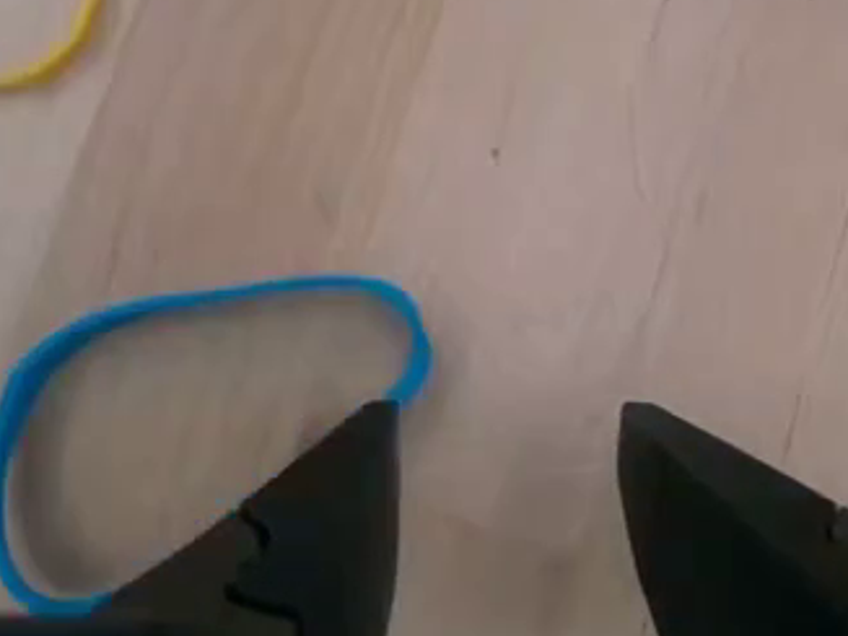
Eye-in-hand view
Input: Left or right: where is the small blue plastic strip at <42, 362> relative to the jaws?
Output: left
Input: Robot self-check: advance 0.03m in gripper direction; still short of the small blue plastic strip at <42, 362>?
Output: No
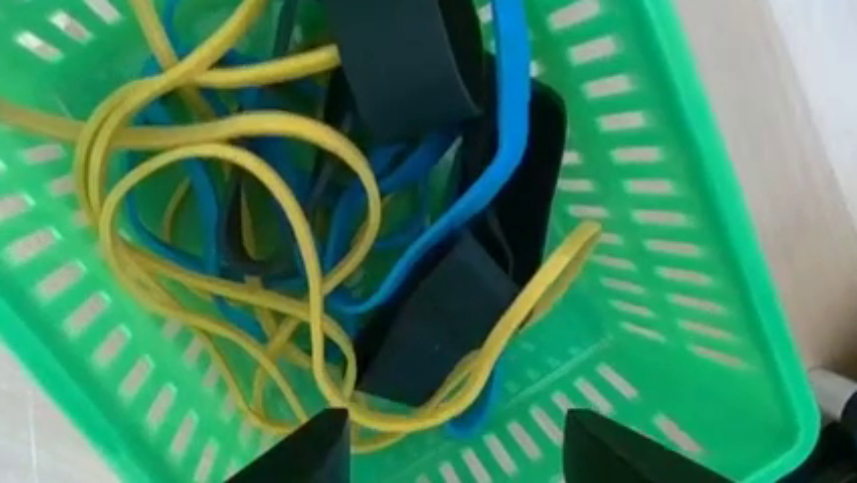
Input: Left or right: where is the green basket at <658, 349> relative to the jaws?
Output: right
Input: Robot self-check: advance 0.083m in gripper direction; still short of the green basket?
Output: No
